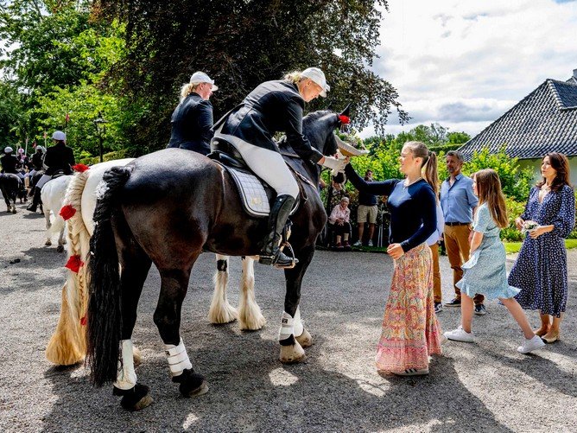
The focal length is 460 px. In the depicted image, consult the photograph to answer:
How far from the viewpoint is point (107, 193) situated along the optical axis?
10.7 ft

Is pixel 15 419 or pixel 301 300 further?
pixel 301 300

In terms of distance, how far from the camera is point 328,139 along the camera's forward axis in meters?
5.21

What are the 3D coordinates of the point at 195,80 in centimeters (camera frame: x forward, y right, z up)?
(515, -103, 150)

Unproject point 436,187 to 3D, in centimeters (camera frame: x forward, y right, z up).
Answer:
(557, 178, 34)

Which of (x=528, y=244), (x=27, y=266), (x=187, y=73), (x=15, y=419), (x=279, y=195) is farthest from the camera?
(x=187, y=73)

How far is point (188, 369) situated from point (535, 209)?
4.13 meters

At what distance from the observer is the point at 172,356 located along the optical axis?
3554mm

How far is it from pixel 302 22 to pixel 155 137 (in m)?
5.37

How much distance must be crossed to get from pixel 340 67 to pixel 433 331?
430 inches

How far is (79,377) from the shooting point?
398 centimetres

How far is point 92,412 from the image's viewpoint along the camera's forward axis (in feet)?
11.0

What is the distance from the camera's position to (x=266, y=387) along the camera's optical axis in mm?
3847

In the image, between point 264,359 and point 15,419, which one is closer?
point 15,419

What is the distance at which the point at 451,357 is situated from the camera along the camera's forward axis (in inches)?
182

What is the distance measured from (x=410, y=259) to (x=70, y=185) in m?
3.05

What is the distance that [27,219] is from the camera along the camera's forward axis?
51.9 ft

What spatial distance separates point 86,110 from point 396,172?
15472 millimetres

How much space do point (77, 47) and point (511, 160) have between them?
86.4 feet

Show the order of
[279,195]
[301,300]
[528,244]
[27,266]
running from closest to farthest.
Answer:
1. [279,195]
2. [528,244]
3. [301,300]
4. [27,266]

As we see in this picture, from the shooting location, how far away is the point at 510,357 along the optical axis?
4.65 metres

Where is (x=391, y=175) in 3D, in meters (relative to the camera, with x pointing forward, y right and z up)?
(13.35, 2.97, 1.17)

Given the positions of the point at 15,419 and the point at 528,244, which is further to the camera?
the point at 528,244
